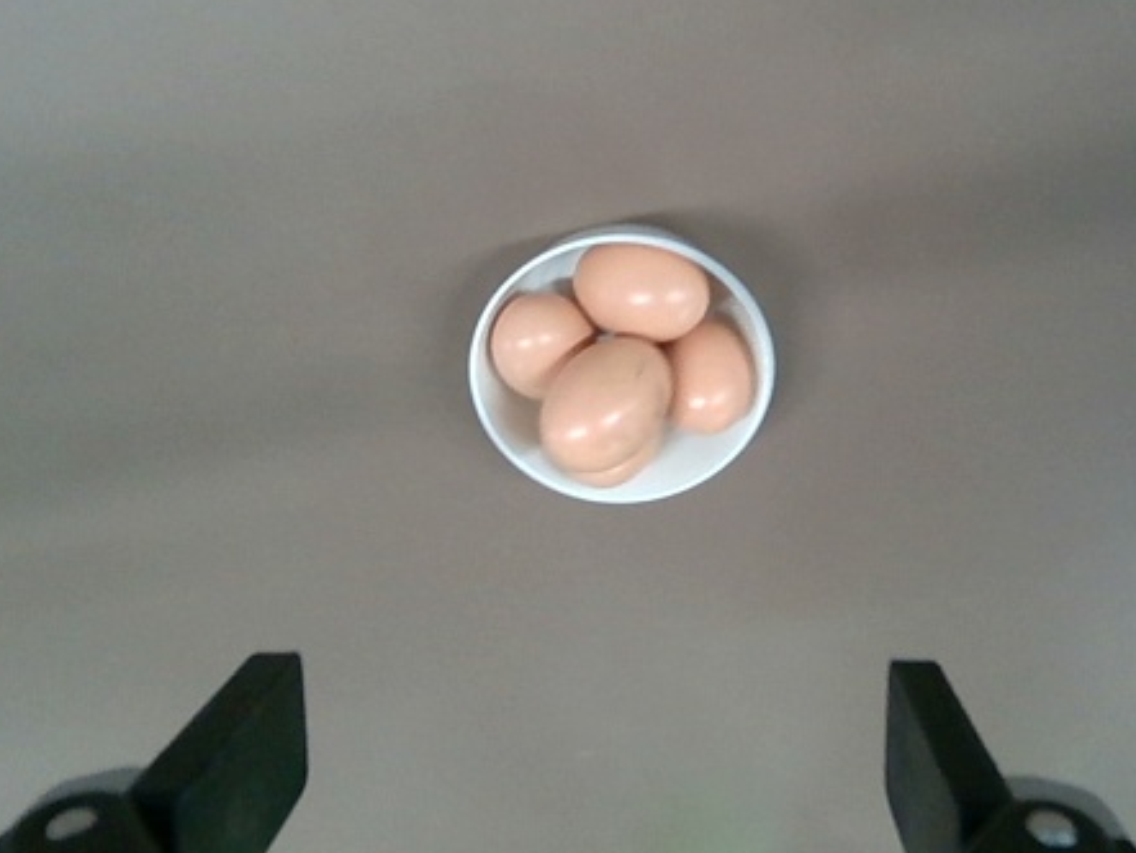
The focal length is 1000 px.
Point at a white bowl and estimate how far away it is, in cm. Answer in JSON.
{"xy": [690, 458], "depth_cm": 41.3}
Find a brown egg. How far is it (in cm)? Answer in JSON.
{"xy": [648, 291], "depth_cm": 37.9}
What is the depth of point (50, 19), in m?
0.375
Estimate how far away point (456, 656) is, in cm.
51.7
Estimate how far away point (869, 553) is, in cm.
49.6
